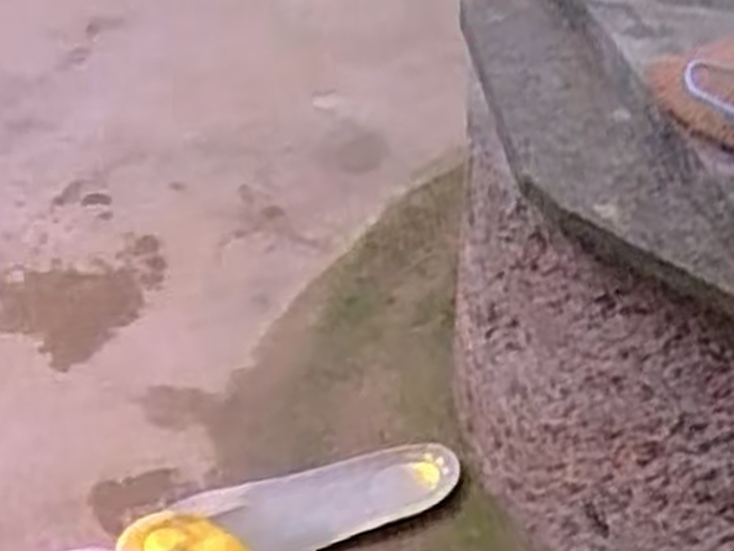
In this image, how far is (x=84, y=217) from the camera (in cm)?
133.4

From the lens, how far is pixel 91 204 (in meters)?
1.328

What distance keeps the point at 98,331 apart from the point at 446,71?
581 mm

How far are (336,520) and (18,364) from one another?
0.384 m

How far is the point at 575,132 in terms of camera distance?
711mm

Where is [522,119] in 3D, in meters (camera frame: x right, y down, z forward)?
(0.100, -0.100, 0.714)

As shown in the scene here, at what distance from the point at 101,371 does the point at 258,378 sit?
0.157 m

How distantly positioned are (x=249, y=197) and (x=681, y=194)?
77.4 cm

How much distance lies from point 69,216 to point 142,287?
0.205 m

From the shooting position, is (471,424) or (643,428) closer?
(643,428)

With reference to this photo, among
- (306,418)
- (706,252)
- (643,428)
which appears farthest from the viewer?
(306,418)

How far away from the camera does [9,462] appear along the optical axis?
1.010m

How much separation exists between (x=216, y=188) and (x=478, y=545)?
1.971ft

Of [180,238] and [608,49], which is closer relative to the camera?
[608,49]

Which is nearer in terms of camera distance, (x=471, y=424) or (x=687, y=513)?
(x=687, y=513)

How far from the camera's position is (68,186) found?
52.67 inches

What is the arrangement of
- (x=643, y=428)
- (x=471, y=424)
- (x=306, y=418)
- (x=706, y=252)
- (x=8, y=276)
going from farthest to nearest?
1. (x=8, y=276)
2. (x=306, y=418)
3. (x=471, y=424)
4. (x=643, y=428)
5. (x=706, y=252)

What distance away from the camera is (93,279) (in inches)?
47.85

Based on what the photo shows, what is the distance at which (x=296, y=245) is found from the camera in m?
1.318

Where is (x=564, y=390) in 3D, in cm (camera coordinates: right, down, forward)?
(13.3, 7.7, 75.7)

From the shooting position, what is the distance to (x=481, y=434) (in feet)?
2.985

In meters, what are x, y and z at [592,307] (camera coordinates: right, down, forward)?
(0.141, 0.019, 0.697)

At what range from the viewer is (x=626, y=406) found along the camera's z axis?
71.9 centimetres
